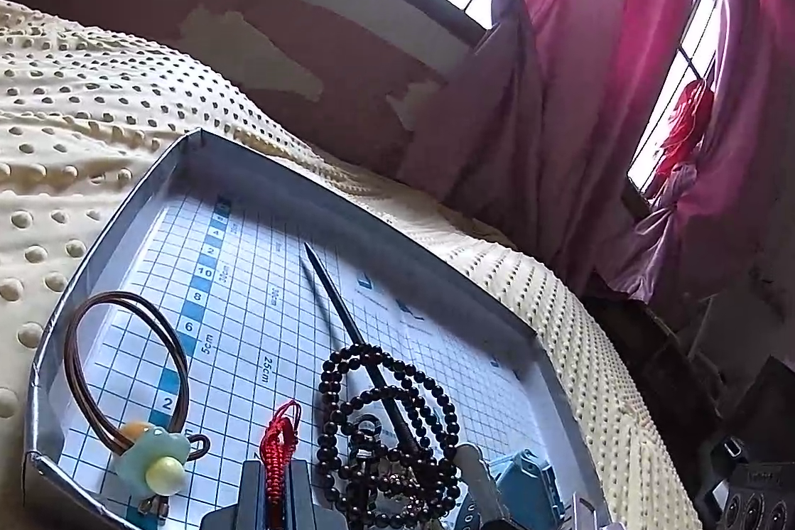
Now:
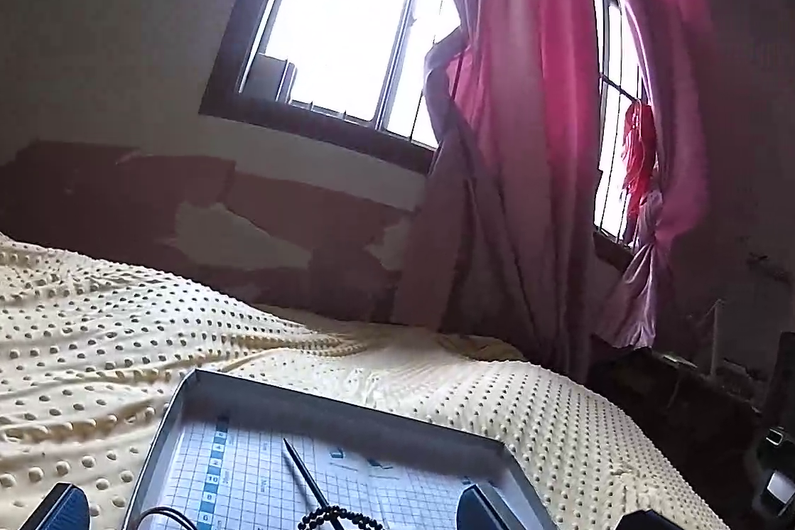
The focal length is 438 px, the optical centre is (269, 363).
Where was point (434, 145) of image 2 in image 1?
[488, 25]
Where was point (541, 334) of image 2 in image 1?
[542, 245]
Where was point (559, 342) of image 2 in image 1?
[558, 261]
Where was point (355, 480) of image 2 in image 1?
[385, 322]
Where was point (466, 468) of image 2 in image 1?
[495, 348]
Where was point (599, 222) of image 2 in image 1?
[629, 166]
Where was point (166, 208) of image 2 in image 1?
[177, 7]
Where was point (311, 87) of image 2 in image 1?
out of view
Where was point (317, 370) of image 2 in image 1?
hidden
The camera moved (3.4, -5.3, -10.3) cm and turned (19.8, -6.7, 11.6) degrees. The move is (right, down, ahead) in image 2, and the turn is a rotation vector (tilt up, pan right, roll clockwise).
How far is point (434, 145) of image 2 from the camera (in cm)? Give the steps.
Same point in image 1: (488, 25)
Lens distortion: too large to triangulate
Estimated depth ~ 106.0 cm
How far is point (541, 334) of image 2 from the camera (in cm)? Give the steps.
Same point in image 1: (542, 245)
Lens distortion: too large to triangulate
Estimated depth ~ 105.7 cm
